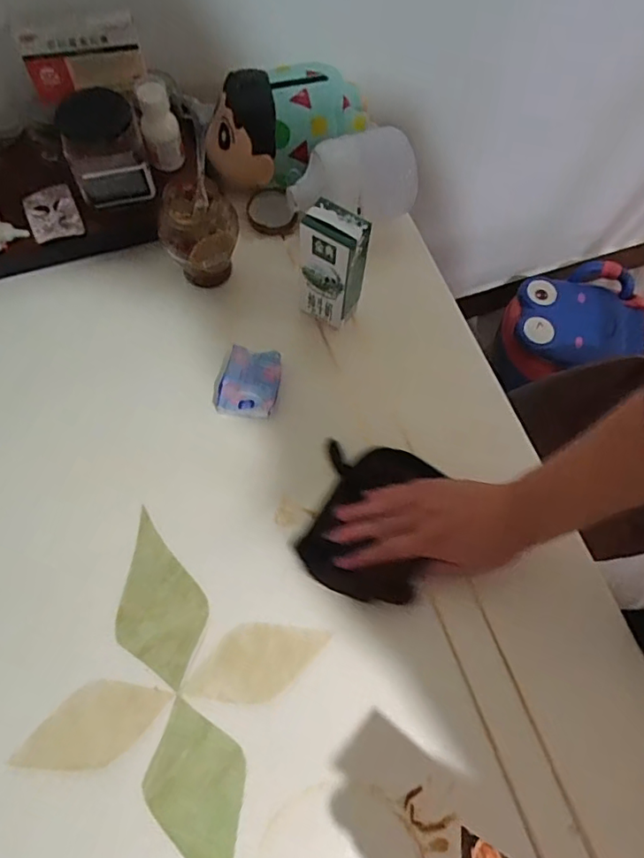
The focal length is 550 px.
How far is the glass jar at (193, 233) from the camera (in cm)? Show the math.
Edges: (207, 178), (206, 288)
Physical size ≈ 11.5 cm
Size in the image = √((207 − 206)² + (288 − 178)²) = 110 px
Depth = focal length × physical size ÷ size in the image = 550 × 11.5 ÷ 110 = 57.5 cm
